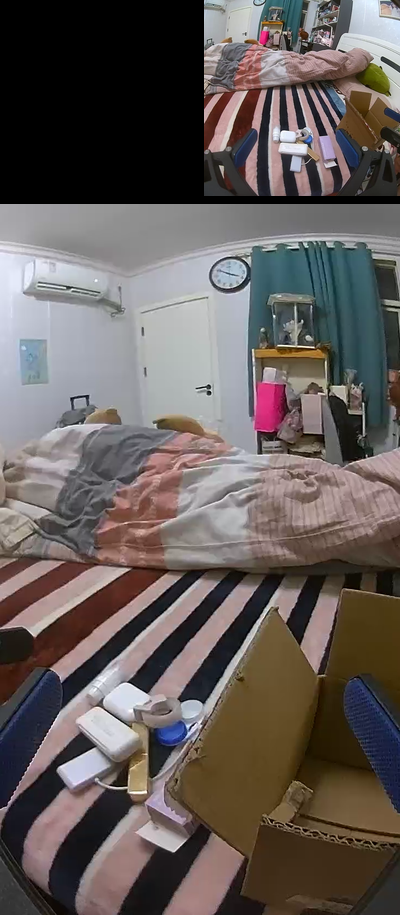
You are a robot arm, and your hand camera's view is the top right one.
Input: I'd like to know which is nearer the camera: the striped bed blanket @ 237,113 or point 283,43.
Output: The striped bed blanket @ 237,113.
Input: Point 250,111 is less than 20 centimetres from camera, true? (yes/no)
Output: No.
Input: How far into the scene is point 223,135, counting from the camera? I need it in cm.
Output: 20.6 centimetres.
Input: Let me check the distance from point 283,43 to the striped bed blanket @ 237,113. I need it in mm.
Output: 1841 millimetres.
